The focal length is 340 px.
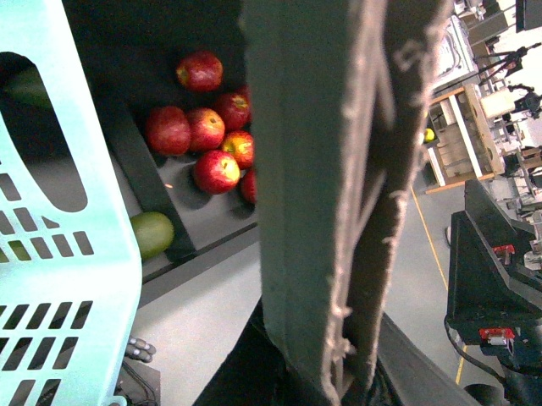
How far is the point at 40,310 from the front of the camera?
0.226 meters

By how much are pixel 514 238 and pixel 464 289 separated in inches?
2.50

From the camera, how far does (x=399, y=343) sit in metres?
0.067

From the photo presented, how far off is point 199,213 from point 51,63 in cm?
42.2

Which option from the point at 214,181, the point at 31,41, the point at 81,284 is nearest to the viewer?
the point at 31,41

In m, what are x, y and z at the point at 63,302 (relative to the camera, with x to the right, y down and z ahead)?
(-0.140, 0.064, 0.226)

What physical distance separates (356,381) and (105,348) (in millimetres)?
184

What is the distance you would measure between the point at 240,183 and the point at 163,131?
200 mm

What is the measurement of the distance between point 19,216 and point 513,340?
33.9 centimetres

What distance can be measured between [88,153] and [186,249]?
1.095 ft

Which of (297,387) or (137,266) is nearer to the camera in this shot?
(297,387)

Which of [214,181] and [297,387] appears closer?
[297,387]

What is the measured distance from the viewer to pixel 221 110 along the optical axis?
2.057 ft

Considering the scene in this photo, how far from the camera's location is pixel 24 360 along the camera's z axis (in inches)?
7.87

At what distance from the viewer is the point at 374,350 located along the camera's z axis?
6.3 cm

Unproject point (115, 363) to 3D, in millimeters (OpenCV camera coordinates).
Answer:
(-90, 90, 195)

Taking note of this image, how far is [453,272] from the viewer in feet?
0.762

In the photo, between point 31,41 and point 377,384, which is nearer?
point 377,384

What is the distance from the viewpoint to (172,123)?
514mm

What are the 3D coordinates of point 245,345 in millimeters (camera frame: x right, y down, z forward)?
(-5, 28, 68)

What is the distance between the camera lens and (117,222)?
219mm

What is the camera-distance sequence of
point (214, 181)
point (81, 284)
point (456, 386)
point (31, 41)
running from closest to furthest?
point (456, 386)
point (31, 41)
point (81, 284)
point (214, 181)

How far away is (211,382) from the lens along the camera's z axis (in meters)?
0.060
